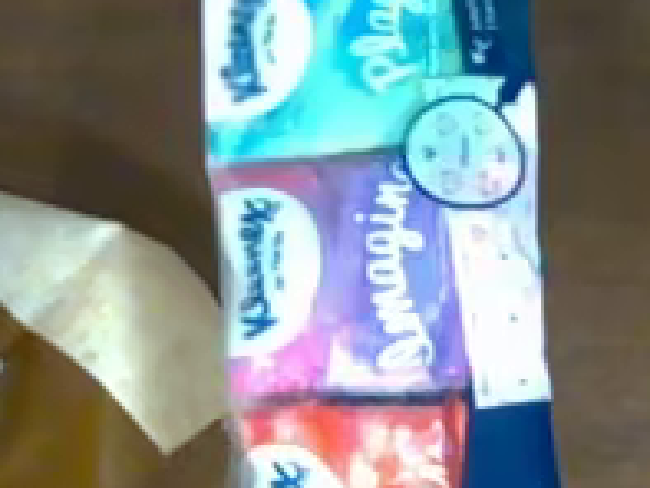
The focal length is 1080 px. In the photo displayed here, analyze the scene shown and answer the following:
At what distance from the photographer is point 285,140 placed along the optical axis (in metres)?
0.234

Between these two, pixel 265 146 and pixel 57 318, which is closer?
pixel 265 146

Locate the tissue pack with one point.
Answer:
[390, 394]

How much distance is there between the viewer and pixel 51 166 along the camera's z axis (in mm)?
307

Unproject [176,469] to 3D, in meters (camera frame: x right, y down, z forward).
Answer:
(-0.036, 0.056, 0.274)

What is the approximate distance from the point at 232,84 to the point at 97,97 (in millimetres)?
82

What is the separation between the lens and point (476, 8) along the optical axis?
0.795 feet

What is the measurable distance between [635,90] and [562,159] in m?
0.031

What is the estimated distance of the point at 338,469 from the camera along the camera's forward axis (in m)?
0.207

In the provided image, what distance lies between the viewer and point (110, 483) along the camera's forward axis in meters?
0.238

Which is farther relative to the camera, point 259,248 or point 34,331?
point 34,331

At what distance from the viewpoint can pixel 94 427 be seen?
244 mm

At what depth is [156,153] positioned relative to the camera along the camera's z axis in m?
0.305

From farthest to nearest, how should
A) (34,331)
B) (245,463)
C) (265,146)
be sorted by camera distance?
(34,331) → (265,146) → (245,463)

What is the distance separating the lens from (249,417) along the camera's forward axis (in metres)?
0.214

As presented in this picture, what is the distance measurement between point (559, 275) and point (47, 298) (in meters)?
0.126

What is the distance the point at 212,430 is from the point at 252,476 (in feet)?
0.223

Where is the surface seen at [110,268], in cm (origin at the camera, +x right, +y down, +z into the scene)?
(-4.9, 0.6, 26.5)
